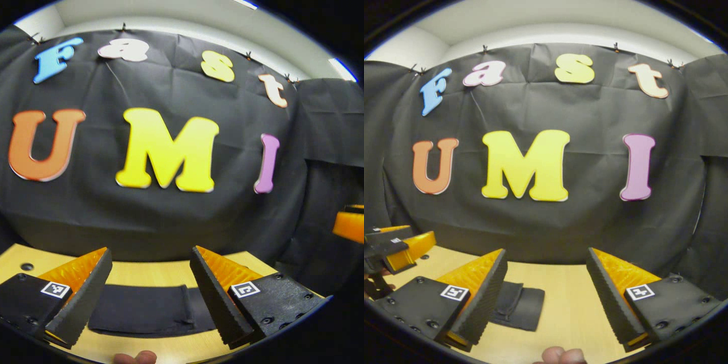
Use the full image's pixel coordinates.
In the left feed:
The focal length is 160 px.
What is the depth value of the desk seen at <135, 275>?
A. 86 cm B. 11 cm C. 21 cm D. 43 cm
D. 43 cm
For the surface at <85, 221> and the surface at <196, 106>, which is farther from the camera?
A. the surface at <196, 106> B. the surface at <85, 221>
A. the surface at <196, 106>
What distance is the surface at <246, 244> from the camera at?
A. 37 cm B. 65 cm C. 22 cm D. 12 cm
B. 65 cm
